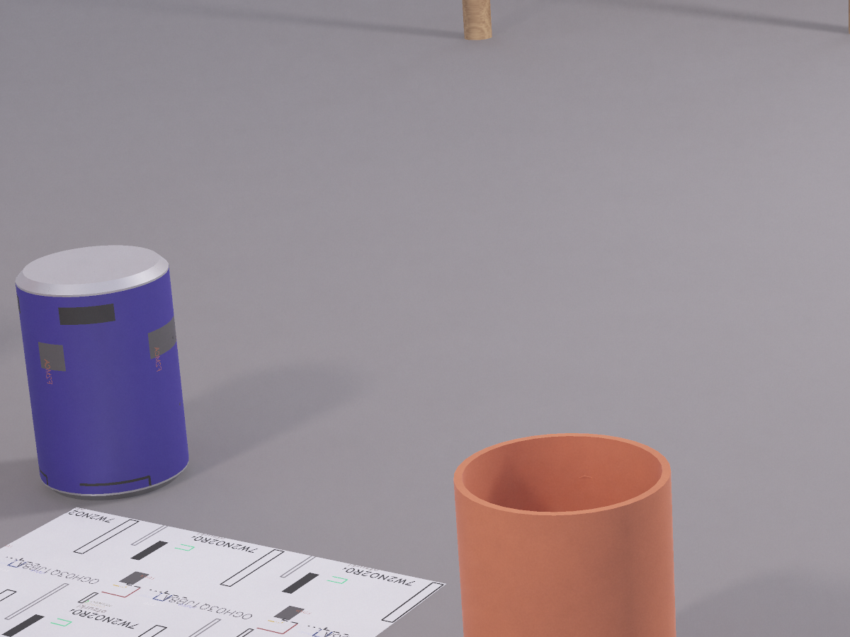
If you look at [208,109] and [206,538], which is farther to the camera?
[208,109]

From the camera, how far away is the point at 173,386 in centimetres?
104.6

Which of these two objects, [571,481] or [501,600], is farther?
[571,481]

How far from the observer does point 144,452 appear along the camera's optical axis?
103.7 cm

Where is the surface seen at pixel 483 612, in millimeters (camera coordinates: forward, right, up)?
(758, 21, -104)

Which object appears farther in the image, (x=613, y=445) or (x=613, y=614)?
(x=613, y=445)

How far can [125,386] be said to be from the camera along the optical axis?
1.023 meters

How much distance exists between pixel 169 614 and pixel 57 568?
7.9 centimetres

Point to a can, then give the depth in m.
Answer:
(103, 371), 1.018 m

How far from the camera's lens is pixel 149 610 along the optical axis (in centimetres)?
91.9

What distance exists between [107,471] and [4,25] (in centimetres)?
147.0

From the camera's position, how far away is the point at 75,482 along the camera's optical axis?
3.404 feet

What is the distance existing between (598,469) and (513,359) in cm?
40.2

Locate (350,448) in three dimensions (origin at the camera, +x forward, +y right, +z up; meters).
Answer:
(1.087, -0.038, -0.066)

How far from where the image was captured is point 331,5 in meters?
2.396

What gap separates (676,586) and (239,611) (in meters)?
0.186

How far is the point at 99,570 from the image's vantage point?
0.962m

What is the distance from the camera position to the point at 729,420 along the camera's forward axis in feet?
3.580
